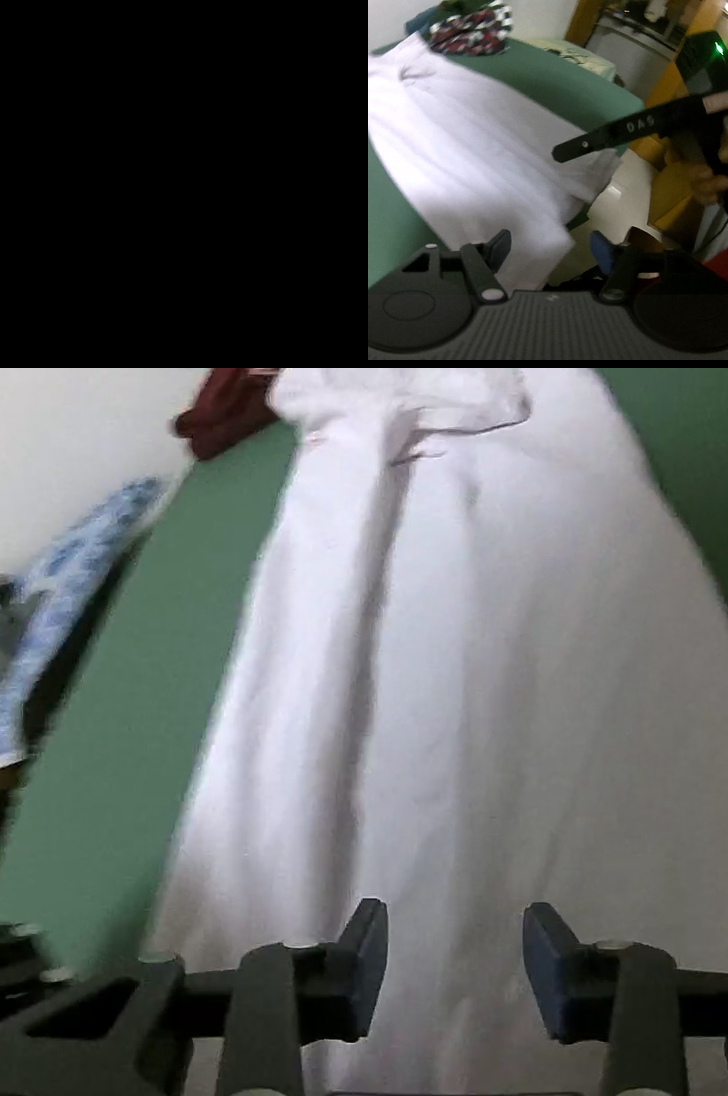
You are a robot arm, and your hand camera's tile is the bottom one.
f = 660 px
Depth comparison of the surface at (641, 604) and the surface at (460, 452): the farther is the surface at (460, 452).
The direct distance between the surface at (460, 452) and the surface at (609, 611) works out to 181mm.
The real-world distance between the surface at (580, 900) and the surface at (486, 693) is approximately 97mm.
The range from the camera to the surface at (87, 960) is 310mm.
